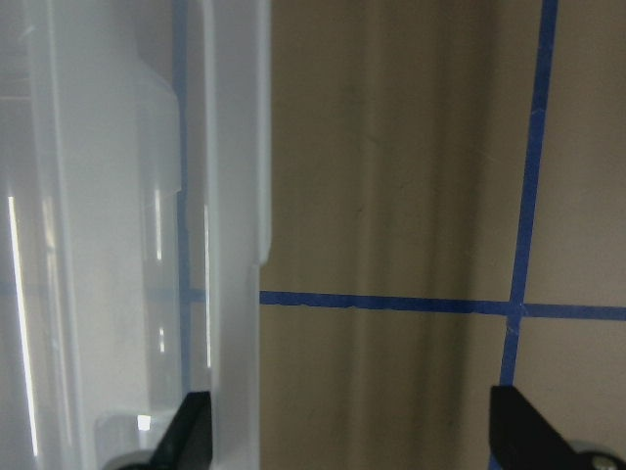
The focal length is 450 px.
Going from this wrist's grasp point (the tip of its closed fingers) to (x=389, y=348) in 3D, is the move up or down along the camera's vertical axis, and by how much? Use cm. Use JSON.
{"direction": "down", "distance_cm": 2.4}

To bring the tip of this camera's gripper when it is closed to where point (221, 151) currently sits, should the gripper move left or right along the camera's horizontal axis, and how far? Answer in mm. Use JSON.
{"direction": "left", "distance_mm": 40}

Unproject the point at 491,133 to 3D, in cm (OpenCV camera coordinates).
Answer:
(11.7, -6.7, 30.1)

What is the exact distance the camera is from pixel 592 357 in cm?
32.7

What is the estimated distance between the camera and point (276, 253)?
1.048ft

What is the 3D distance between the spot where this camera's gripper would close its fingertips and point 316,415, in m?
0.197

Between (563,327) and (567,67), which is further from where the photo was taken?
(563,327)

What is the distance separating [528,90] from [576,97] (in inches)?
1.25

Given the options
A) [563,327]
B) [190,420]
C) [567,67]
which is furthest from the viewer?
[563,327]

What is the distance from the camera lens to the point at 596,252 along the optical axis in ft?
1.028

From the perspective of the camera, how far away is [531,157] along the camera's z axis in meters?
0.303

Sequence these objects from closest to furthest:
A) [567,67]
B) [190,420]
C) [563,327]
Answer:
1. [190,420]
2. [567,67]
3. [563,327]

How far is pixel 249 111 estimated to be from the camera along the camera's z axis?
0.138 metres

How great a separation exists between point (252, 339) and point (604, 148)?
27.8 centimetres

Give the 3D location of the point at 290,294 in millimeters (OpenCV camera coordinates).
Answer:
(-18, 42, 325)

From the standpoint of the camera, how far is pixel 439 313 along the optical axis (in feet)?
1.064

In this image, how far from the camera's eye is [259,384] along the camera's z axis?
1.106ft

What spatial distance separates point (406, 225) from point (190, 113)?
16.4 centimetres

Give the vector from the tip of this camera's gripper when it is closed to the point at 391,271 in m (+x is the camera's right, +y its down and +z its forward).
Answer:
(0.042, -0.032, 0.160)

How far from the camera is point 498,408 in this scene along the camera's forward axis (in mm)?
138

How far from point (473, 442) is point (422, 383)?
6.2 centimetres

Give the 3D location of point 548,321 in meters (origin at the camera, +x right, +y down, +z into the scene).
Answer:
(0.166, 0.062, 0.323)

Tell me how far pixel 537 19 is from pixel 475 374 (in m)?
0.244

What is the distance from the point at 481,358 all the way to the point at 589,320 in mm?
80

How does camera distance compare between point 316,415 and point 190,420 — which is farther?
point 316,415

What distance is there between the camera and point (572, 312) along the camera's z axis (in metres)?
0.321

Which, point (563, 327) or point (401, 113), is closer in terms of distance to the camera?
point (401, 113)
